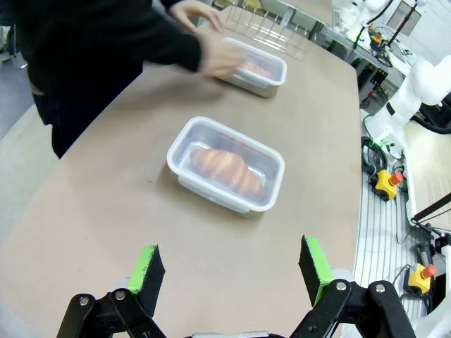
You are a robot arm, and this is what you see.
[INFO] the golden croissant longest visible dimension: 5.7 inches.
